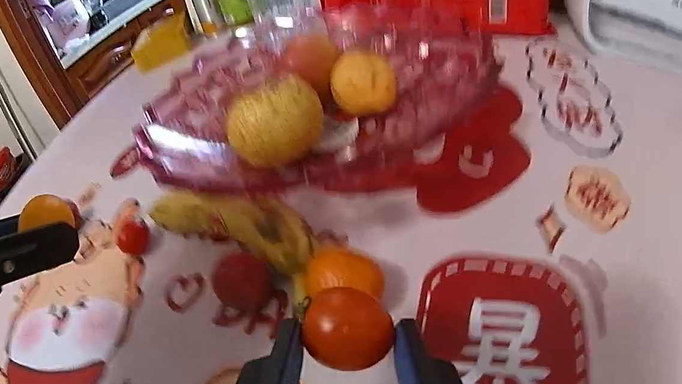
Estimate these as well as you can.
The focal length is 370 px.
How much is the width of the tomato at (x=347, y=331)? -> 3 cm
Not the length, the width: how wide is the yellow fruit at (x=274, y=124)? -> 7 cm
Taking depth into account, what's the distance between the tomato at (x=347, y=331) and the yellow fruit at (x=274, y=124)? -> 17 cm
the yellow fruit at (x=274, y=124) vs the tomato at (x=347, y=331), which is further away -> The yellow fruit
